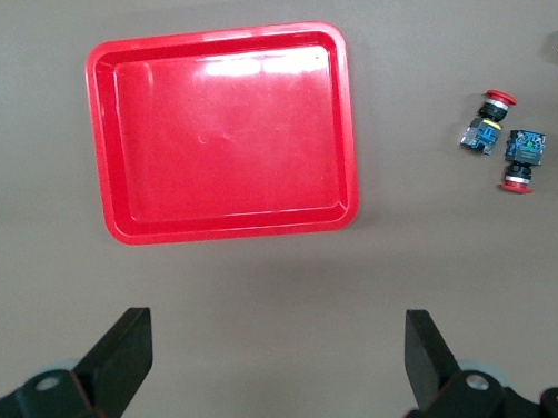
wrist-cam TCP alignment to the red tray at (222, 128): Left: 10 cm / up: 6 cm
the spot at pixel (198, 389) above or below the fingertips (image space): Below
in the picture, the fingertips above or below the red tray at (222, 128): Below
